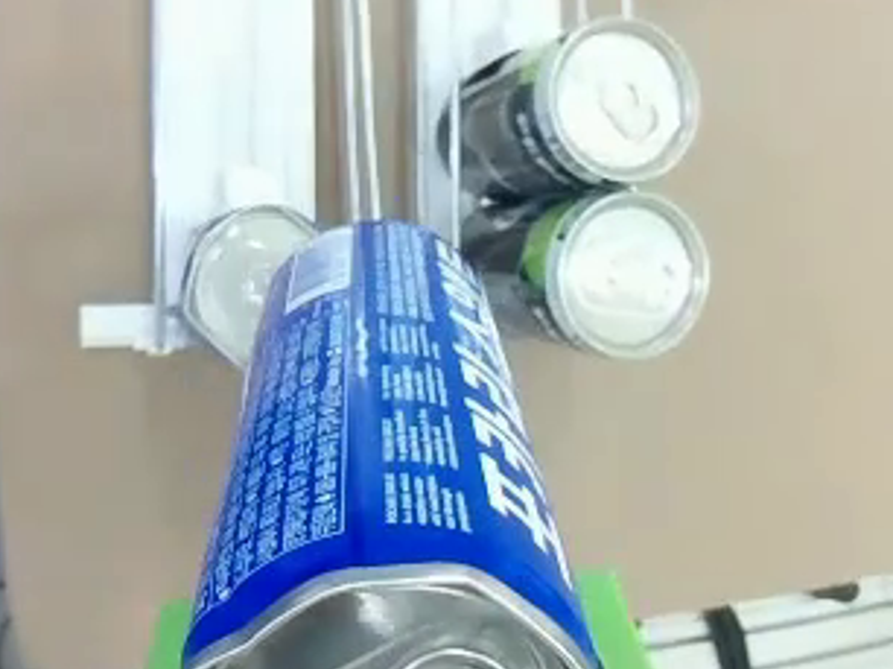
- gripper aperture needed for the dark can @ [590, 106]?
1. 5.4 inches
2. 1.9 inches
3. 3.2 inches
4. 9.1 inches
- 2. 1.9 inches
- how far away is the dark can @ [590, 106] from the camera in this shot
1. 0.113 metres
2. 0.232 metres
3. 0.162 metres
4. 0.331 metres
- 4. 0.331 metres
